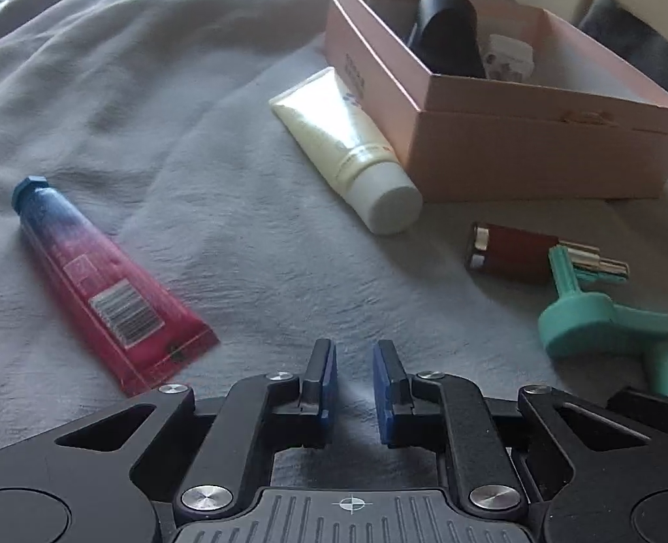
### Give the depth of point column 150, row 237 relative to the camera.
around 20.1 cm

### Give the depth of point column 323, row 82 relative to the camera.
around 27.6 cm

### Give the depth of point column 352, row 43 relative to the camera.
around 28.9 cm

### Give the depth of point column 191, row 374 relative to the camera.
around 15.6 cm

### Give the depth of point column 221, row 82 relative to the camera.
around 30.7 cm

